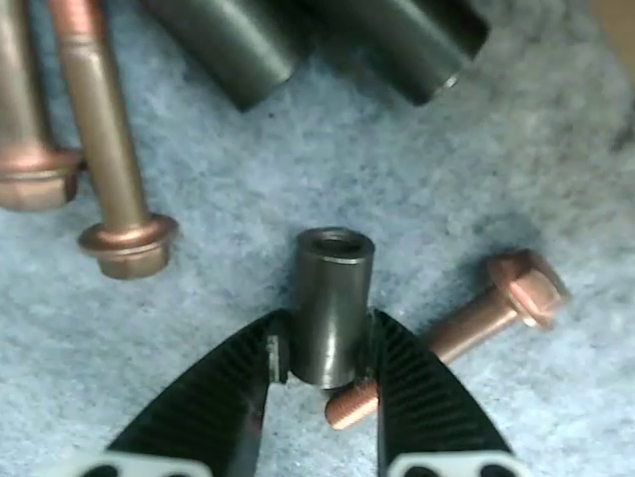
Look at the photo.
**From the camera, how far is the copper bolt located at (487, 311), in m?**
I'd say 0.102 m.

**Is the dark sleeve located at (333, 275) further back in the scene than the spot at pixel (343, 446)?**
no

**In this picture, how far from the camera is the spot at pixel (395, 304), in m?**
0.117 m.

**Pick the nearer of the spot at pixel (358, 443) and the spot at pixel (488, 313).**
Looks like the spot at pixel (488, 313).

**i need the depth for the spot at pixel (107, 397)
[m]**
0.141 m.

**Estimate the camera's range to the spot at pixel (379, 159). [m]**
Roughly 0.097 m.

